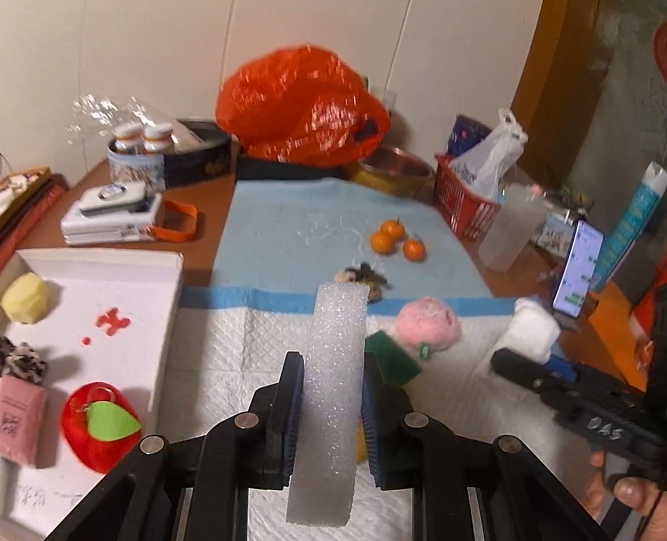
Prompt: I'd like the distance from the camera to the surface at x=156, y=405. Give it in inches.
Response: roughly 7.4 in

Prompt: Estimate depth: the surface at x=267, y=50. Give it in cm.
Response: roughly 56.5 cm

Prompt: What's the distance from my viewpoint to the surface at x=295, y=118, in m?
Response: roughly 0.487 m

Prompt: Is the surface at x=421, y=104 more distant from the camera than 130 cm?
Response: no

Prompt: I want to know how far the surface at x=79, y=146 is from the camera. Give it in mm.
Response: roughly 581 mm

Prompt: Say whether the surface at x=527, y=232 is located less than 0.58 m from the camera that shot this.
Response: yes

